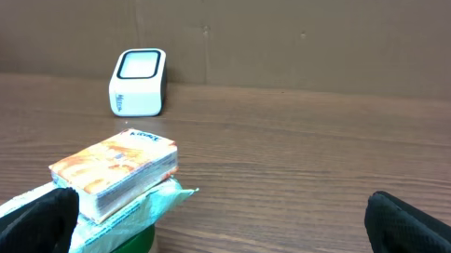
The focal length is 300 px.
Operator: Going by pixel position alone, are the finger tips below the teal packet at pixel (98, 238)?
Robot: No.
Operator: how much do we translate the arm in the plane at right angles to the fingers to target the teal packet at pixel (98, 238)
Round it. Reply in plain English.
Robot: The in-plane displacement between the gripper axis and the teal packet at pixel (98, 238) amounts to 0.08 m to the left and 0.09 m down.
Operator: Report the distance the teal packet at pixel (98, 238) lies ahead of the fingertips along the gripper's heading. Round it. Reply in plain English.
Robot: The forward distance from the fingertips along the gripper's axis to the teal packet at pixel (98, 238) is 0.06 m.
